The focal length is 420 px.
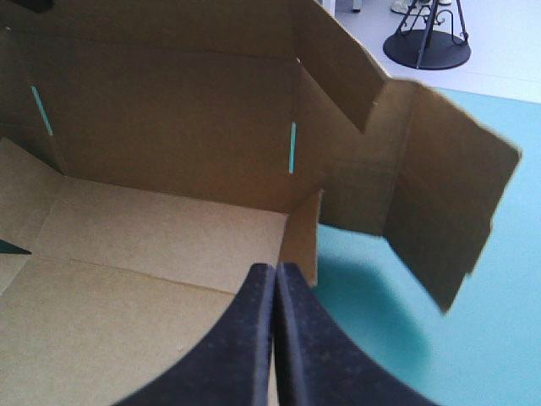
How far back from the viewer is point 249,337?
80 millimetres

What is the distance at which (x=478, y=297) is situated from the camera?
0.39 metres

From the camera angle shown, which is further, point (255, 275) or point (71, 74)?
point (71, 74)

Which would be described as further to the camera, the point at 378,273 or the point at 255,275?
the point at 378,273

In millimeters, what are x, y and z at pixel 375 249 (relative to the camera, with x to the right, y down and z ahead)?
(110, 68, 432)

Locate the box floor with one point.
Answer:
[144,244]

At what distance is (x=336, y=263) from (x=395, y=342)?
0.09 metres

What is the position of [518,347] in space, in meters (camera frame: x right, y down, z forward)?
(0.210, 0.139, 0.356)

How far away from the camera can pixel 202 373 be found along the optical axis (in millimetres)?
67

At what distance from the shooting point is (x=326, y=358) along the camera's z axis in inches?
2.88

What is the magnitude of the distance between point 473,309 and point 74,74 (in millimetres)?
402

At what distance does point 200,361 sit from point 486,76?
106.01 inches

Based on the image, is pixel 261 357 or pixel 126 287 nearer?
pixel 261 357

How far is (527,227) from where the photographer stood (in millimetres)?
454

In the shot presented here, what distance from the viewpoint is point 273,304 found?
99 millimetres

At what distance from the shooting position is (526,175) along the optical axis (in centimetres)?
51.8

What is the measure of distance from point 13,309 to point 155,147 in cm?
18.4

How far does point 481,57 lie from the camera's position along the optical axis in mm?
2519
